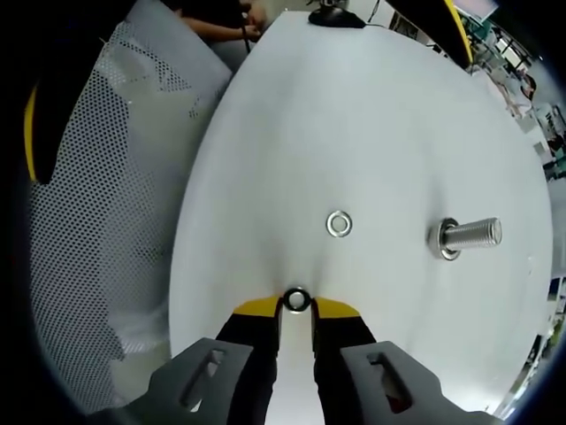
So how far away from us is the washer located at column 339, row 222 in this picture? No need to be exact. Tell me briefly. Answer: The washer located at column 339, row 222 sits 13 centimetres from the camera.
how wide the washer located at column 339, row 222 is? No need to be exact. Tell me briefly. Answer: The washer located at column 339, row 222 is roughly 2 centimetres across.
